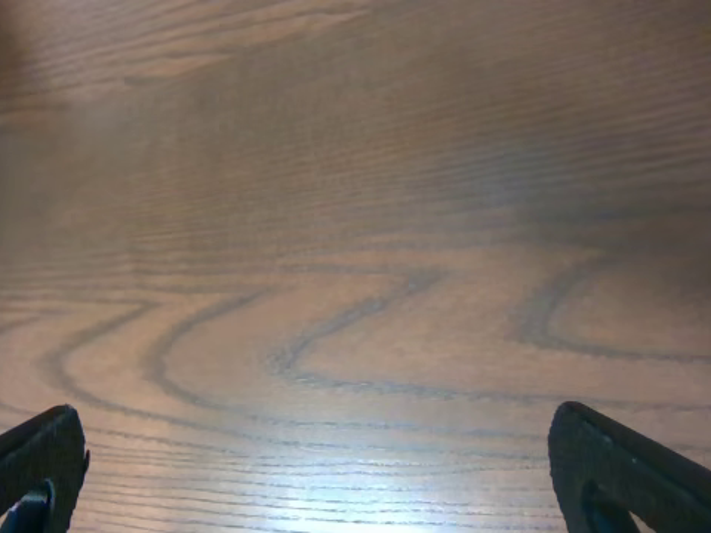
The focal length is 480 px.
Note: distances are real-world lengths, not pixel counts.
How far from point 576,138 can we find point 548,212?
4.2 cm

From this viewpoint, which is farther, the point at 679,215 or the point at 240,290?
the point at 240,290

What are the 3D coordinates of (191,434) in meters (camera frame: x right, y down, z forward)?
(-0.103, 0.106, 0.293)

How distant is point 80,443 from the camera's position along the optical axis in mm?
91

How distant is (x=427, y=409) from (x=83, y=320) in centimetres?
25.5

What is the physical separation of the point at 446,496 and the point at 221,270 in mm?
186

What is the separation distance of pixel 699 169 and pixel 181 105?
320 millimetres

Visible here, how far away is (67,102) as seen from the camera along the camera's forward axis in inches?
15.42

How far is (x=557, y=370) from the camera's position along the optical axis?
241mm

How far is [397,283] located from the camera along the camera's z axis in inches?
10.73

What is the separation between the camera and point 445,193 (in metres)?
0.275

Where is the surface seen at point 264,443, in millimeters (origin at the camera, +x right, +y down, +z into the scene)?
(-54, 104, 278)

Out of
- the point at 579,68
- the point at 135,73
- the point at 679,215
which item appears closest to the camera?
the point at 679,215

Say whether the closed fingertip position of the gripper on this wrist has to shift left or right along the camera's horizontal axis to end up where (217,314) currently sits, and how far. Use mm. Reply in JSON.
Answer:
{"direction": "left", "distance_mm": 80}

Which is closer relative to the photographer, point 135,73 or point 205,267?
point 205,267

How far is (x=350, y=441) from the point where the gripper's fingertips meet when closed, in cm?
18.0

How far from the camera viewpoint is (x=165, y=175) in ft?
1.119

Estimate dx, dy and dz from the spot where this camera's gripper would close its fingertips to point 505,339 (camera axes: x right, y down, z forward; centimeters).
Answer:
(8.5, 0.3, 15.6)

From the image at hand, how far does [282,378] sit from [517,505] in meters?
0.137

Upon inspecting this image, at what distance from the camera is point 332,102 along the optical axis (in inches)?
12.16

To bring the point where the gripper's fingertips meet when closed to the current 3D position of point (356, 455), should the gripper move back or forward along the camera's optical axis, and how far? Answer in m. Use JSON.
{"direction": "forward", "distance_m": 0.166}

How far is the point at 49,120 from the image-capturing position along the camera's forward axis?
395mm

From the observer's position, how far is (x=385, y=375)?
0.265m

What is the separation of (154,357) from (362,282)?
15.2 cm

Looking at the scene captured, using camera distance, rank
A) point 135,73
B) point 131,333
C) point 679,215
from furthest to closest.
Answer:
point 135,73 → point 131,333 → point 679,215

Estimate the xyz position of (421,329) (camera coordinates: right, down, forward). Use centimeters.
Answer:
(3.5, 3.4, 26.4)

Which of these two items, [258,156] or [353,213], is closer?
[353,213]
